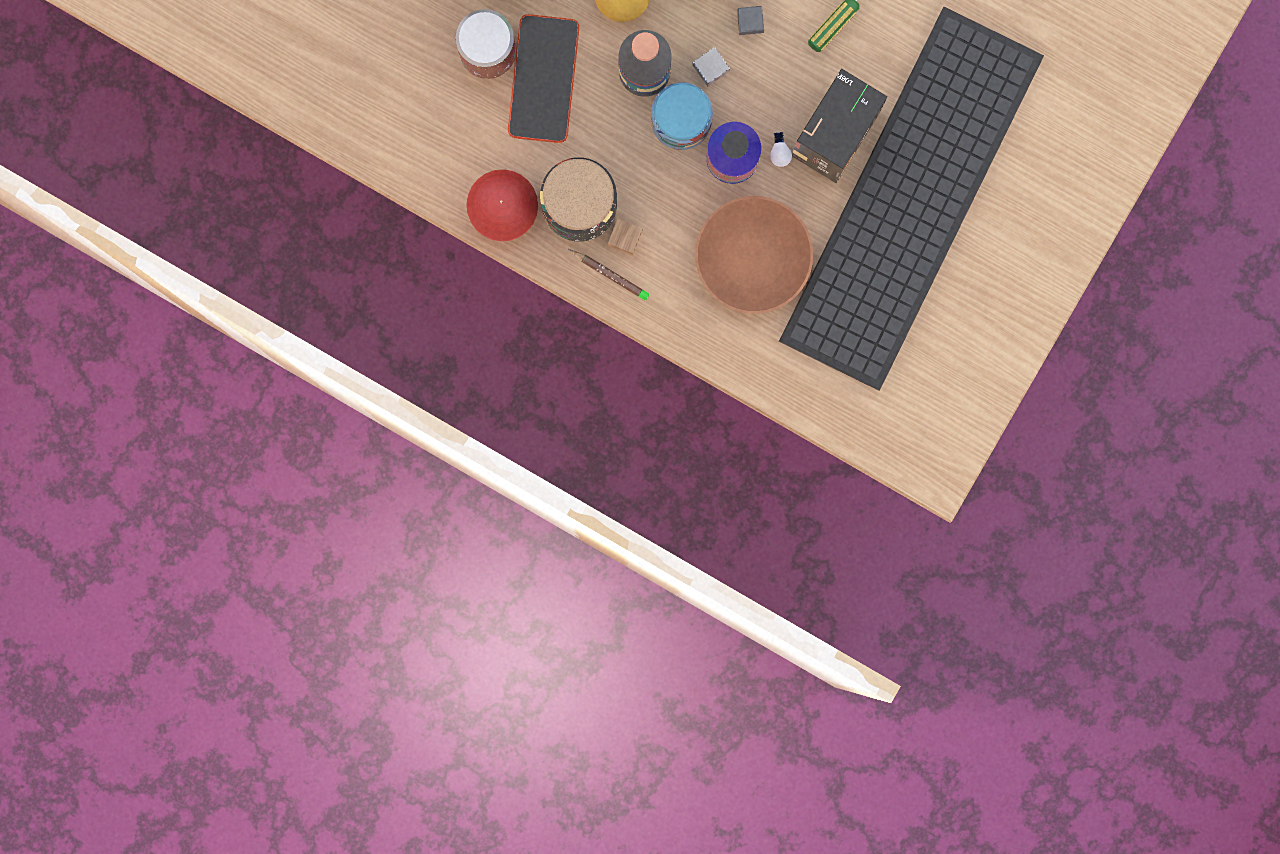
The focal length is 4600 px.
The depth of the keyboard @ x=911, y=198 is 5.33 meters.
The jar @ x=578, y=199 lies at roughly 5.21 meters from the camera.
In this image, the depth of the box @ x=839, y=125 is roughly 5.18 meters.
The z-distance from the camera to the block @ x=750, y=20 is 5.32 meters.
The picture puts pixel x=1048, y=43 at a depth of 5.35 meters.
